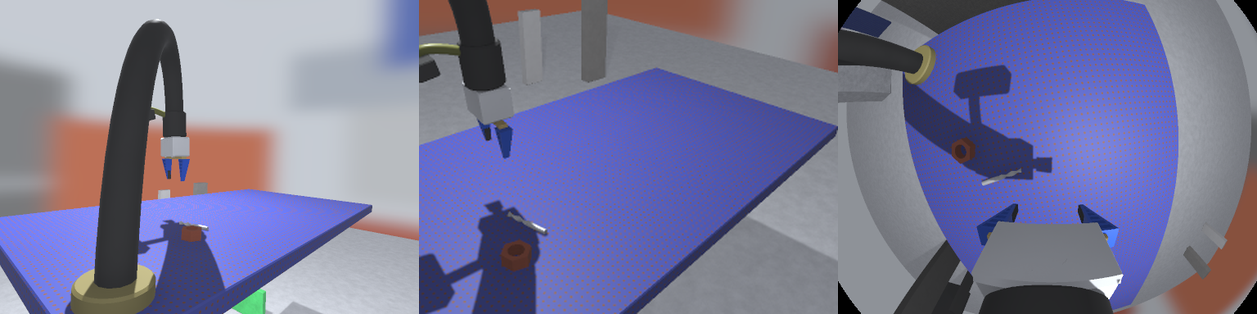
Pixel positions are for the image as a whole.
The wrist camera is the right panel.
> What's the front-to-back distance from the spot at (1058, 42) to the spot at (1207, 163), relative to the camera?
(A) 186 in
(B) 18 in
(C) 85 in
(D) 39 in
(D) 39 in
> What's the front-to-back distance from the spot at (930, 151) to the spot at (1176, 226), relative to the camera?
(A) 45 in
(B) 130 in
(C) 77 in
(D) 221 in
(A) 45 in
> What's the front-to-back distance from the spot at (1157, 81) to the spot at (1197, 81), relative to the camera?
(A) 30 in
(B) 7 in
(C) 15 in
(A) 30 in
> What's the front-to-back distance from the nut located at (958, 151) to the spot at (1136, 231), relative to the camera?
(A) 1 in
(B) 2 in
(B) 2 in
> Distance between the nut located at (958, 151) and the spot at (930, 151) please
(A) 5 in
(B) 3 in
(B) 3 in
